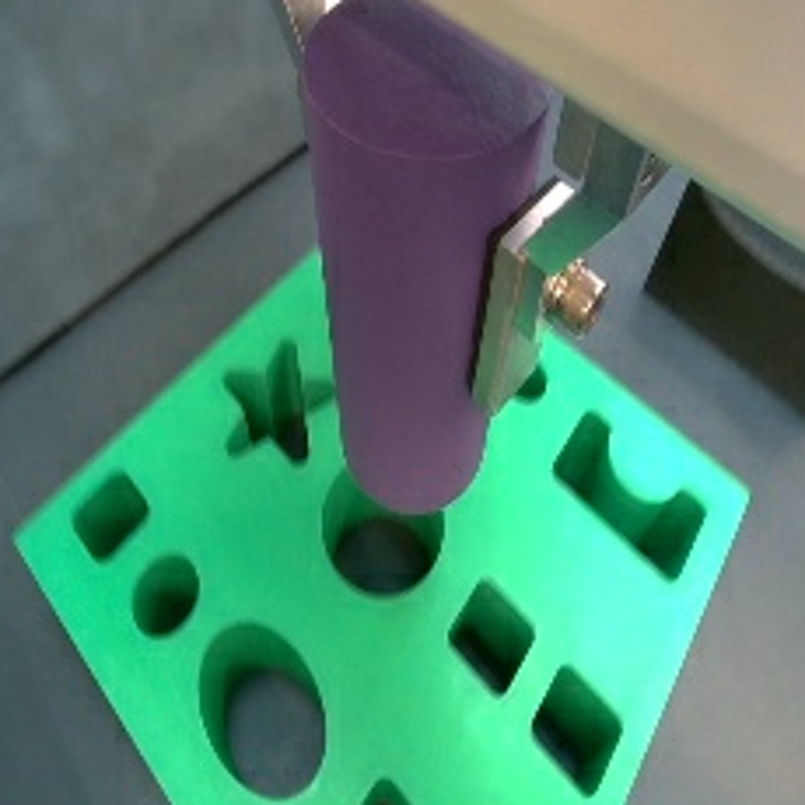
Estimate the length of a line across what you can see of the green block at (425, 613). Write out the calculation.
Actual size ≈ 24.9 cm
Endpoints: (82, 472), (658, 709)
Size in the image = √((658 − 82)² + (709 − 472)²) = 623 px
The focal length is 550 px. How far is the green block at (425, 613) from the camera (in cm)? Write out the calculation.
Depth = focal length × actual size / size in the image = 550 × 24.9 / 623 = 22.0 cm
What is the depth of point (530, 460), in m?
0.251
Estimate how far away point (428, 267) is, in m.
0.110
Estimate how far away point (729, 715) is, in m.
0.251
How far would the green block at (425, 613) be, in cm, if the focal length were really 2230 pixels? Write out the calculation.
Depth = focal length × actual size / size in the image = 2230 × 24.9 / 623 = 89.1 cm
